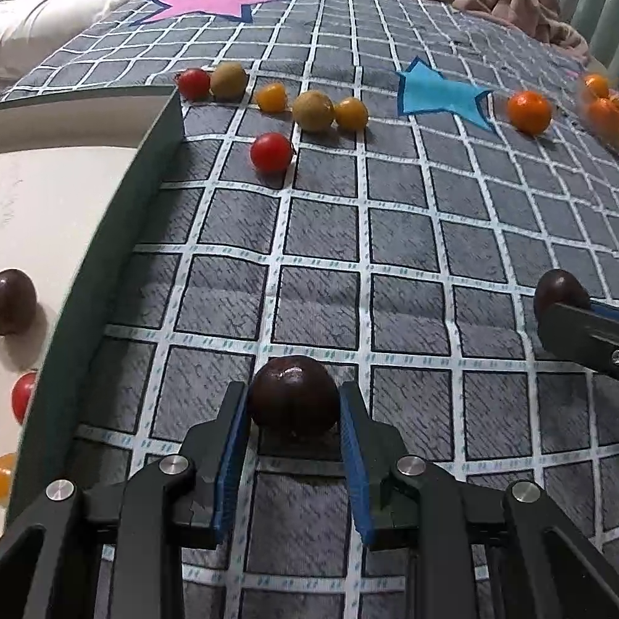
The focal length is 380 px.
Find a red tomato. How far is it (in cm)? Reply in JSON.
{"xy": [271, 153], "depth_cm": 18.5}
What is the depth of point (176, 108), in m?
0.187
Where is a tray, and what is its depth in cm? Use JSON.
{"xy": [41, 186], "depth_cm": 18.0}
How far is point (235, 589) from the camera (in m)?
0.097
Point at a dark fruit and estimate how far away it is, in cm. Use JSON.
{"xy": [291, 398], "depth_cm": 10.7}
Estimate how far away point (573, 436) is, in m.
0.130
